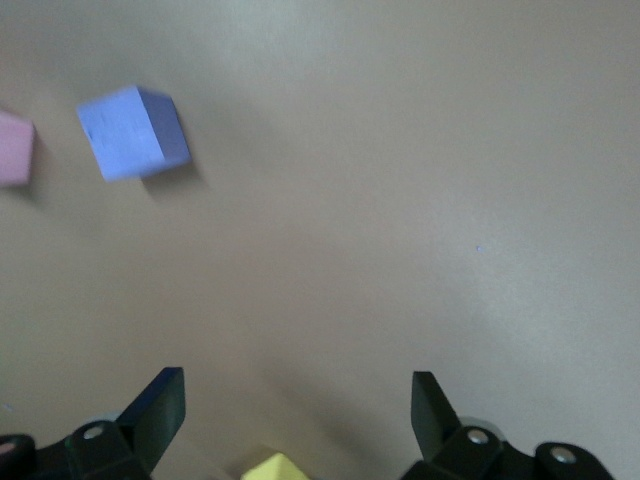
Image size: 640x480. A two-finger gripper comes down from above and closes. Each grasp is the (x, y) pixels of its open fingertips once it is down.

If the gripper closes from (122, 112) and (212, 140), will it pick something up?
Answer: No

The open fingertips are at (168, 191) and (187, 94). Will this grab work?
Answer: No

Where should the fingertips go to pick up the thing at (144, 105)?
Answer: [[138, 183], [153, 84]]

